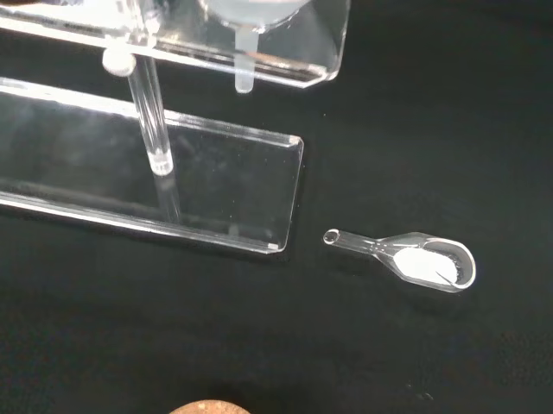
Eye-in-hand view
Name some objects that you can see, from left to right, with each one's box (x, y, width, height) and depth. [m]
1. clear acrylic stand: [0, 0, 349, 254], 0.389 m
2. glass weighing funnel: [0, 0, 350, 92], 0.216 m
3. glass weighing funnel: [323, 229, 153, 64], 0.375 m
4. white powder: [393, 248, 65, 37], 0.374 m

